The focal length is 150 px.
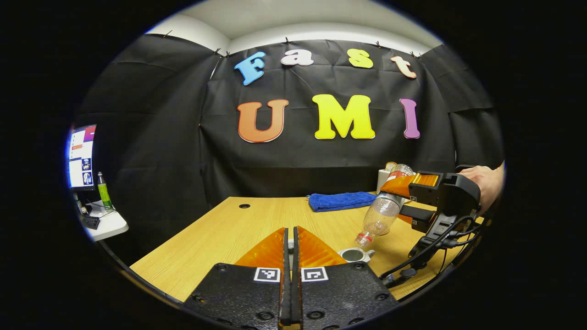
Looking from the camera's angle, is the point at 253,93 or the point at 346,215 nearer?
the point at 346,215

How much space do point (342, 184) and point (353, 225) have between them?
0.352 metres

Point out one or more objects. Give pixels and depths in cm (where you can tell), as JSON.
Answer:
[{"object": "monitor", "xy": [82, 156]}, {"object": "lidless white teapot", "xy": [353, 254]}, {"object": "clear water bottle", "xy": [381, 214]}, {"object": "folded blue cloth", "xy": [341, 200], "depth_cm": 59.3}, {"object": "white box", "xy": [383, 178], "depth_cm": 62.3}]

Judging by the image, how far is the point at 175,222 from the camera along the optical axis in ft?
1.820

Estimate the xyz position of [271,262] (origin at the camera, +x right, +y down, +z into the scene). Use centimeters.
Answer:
(-1.3, 7.6, 8.2)

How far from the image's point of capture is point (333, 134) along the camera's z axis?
72.5 centimetres

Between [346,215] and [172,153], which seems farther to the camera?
[172,153]

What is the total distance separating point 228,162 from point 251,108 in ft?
1.257

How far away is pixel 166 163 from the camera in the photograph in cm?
55.2

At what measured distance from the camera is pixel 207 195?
792 mm

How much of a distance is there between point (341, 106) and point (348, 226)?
0.684 meters

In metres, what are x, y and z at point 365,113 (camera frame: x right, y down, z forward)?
(0.418, -0.347, 0.693)

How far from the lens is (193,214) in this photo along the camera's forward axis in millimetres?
680

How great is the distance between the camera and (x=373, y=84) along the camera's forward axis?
67.8 centimetres

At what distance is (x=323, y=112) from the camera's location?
726 millimetres

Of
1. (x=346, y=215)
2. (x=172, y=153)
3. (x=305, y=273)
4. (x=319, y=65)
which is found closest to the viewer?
(x=305, y=273)

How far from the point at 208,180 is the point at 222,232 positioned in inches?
21.21

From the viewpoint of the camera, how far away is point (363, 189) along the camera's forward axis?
0.733 meters
